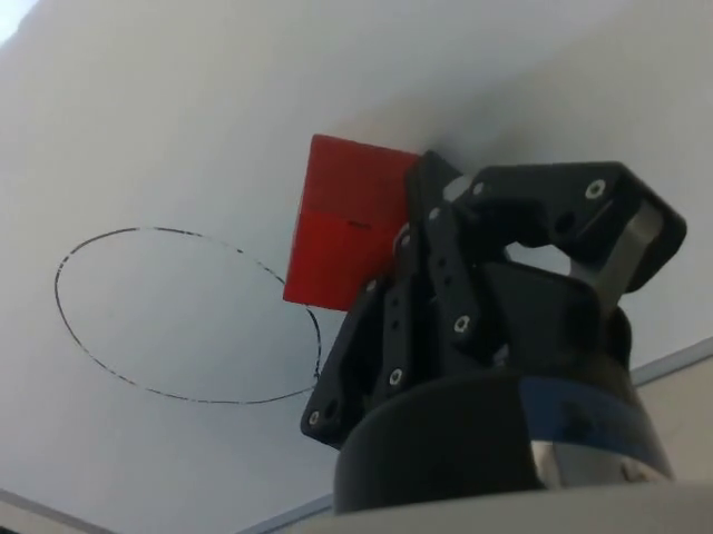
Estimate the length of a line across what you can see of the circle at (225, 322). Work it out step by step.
True size ≈ 13.8 cm
Edge pixels: (56, 294), (319, 338)
Apparent size = √((319 - 56)² + (338 - 294)²) = 267 px
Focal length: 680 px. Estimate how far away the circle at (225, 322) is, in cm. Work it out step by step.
Depth = focal length · true size / apparent size = 680 · 13.8 / 267 = 35.1 cm
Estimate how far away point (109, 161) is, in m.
0.29
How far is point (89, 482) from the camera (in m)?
0.51
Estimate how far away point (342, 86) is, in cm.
25.9
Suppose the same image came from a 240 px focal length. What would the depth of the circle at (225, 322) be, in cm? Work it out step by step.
Depth = focal length · true size / apparent size = 240 · 13.8 / 267 = 12.4 cm
